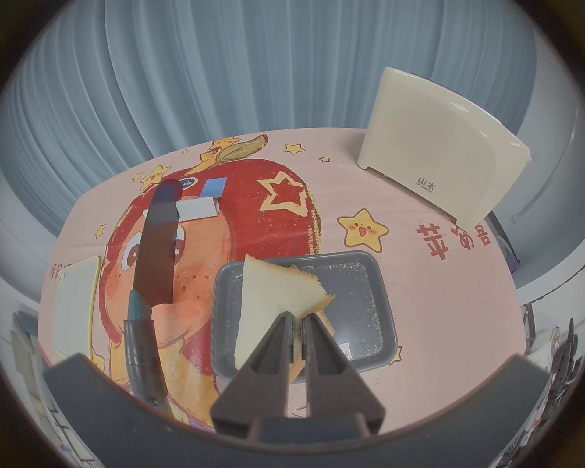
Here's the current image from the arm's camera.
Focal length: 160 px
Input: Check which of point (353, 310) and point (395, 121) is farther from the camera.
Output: point (395, 121)
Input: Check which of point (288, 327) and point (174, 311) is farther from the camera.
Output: point (174, 311)
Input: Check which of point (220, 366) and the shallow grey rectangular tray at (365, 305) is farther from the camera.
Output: shallow grey rectangular tray at (365, 305)
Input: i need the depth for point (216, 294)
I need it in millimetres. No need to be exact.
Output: 133
